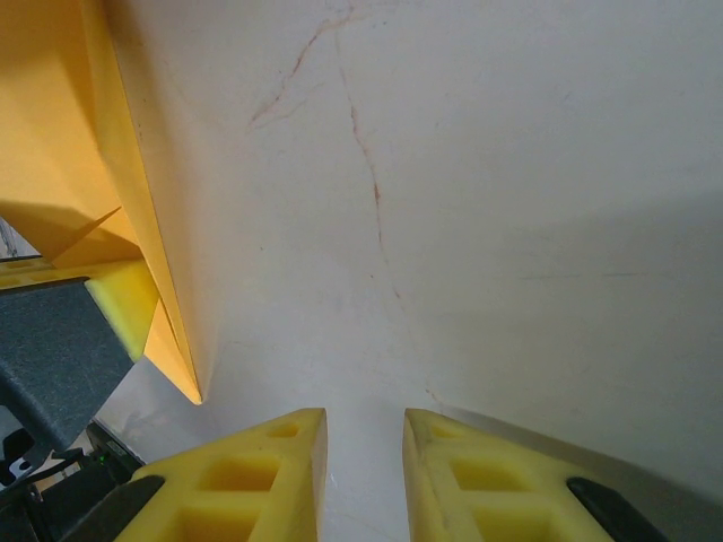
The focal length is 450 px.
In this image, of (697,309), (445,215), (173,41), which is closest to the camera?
(697,309)

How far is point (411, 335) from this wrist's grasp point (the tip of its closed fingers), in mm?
23

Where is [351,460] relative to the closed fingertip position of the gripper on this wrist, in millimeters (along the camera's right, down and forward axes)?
(-4, 25, 44)

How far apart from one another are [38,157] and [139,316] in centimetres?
6.6

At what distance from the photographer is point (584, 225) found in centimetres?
6.8

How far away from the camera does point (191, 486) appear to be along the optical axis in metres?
0.062

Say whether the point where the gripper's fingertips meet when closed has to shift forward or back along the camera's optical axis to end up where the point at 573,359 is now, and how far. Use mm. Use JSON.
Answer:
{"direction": "back", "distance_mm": 18}

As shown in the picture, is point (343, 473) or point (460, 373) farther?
point (343, 473)

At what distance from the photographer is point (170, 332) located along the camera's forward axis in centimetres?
18.7

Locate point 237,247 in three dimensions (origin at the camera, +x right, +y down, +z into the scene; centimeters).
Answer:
(-3.9, -0.8, 14.3)

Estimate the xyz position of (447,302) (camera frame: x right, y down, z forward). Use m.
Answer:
(0.018, 0.006, 0.091)

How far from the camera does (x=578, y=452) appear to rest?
0.081 m

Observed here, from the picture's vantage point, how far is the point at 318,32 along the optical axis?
9.1 centimetres

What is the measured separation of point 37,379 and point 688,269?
165 mm

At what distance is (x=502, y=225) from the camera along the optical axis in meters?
0.077

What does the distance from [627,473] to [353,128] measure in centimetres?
8.3

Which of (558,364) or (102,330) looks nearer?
(558,364)

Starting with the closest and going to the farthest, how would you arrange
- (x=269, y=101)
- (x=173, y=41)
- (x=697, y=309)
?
(x=697, y=309), (x=269, y=101), (x=173, y=41)

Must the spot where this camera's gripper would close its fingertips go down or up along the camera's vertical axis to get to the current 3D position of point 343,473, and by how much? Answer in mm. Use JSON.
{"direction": "down", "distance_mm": 32}

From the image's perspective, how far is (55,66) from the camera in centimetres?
14.7

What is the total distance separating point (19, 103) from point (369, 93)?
0.133 metres

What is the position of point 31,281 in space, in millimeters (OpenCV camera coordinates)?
(-105, 3, 141)

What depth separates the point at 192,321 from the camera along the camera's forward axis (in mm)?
190

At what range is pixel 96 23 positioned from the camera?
0.495 feet

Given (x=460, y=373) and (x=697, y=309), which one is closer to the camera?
(x=697, y=309)

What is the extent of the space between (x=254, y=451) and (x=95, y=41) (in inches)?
6.02

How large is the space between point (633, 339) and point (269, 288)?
0.099 meters
